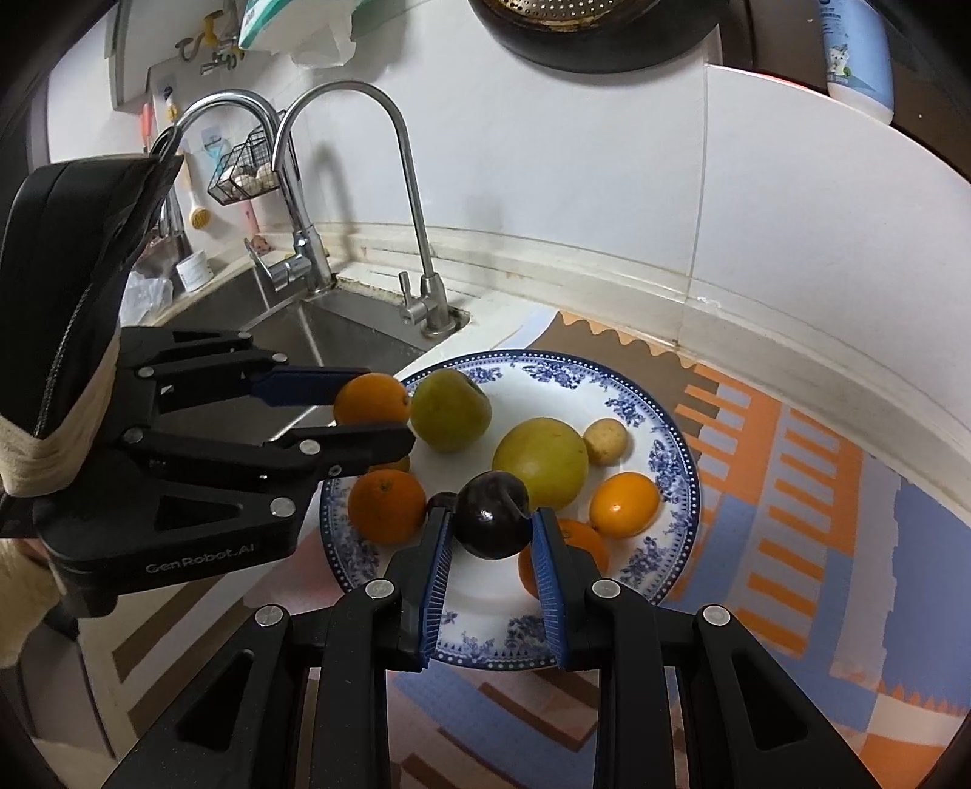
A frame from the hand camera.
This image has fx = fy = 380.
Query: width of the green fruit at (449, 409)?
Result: 0.047 meters wide.
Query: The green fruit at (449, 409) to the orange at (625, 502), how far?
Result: Roughly 0.106 meters.
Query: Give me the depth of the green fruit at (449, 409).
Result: Maybe 0.208 meters.
